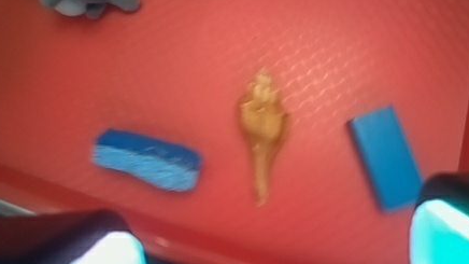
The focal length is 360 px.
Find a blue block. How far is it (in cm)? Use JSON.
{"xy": [377, 130], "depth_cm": 25.5}
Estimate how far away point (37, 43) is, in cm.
29.3
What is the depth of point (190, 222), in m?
0.261
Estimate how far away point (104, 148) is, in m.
0.242
